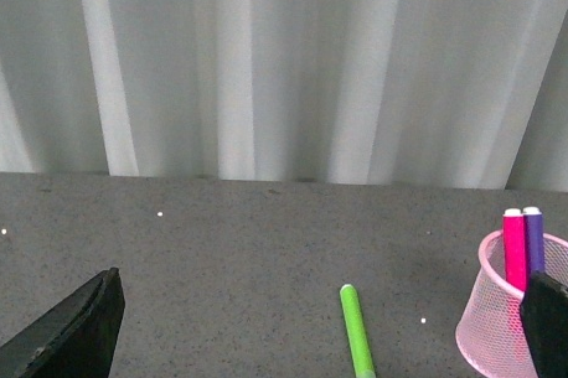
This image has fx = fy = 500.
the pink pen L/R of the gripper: right
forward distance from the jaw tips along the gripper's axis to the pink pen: 212 millimetres
